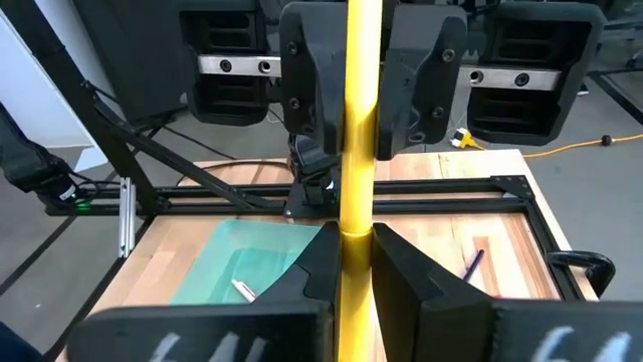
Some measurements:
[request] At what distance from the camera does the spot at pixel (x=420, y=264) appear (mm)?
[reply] The spot at pixel (x=420, y=264) sits about 75 millimeters away.
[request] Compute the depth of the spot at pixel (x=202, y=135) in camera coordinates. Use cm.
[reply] Looks like 276.6 centimeters.
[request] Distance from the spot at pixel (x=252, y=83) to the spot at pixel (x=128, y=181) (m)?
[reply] Around 0.591 meters, point to point.
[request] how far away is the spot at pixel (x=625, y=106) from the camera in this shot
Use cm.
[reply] Close to 235.8 centimeters.
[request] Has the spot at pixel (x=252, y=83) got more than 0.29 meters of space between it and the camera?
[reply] No.
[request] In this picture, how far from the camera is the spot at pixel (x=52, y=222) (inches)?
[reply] Maybe 84.2 inches.
